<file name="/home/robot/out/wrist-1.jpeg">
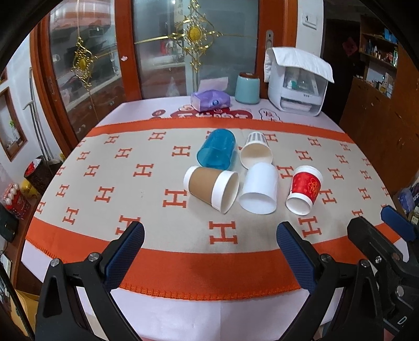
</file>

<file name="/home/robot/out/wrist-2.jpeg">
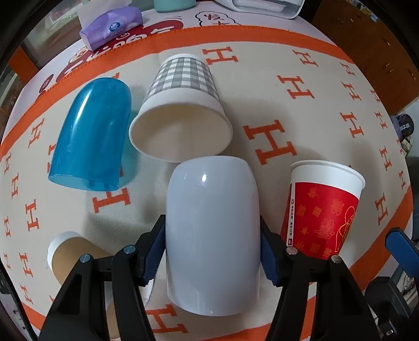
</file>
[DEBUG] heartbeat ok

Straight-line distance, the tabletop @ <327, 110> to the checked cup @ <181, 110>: 8.3 inches.
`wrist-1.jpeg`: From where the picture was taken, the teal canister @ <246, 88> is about 23.2 inches away.
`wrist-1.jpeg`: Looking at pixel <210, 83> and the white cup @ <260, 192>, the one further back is pixel <210, 83>.
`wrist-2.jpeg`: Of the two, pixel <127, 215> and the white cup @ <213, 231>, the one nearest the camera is the white cup @ <213, 231>.
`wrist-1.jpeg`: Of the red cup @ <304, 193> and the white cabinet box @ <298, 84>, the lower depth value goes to the red cup.
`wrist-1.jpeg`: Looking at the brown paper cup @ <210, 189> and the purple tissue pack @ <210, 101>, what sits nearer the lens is the brown paper cup.
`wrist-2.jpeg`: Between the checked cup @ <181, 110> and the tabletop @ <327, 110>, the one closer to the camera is the checked cup.
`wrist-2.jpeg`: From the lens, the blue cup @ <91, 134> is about 3.7 inches away.
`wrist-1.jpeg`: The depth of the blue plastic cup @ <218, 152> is 12.6 inches.
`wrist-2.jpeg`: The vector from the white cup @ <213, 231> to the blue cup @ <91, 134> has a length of 4.3 inches.
